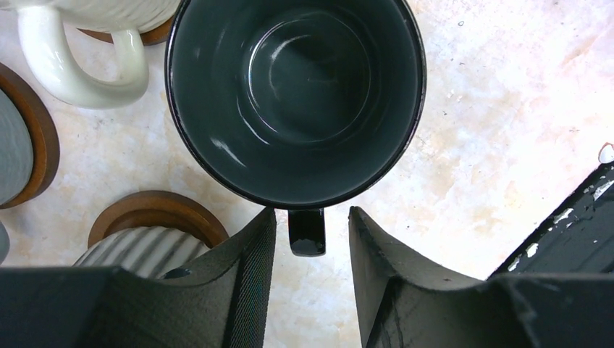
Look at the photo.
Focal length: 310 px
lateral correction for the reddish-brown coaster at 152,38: left
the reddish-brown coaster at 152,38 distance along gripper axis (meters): 0.099
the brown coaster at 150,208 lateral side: left
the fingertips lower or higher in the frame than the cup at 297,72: lower
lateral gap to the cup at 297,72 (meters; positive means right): -0.006
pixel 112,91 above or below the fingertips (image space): above
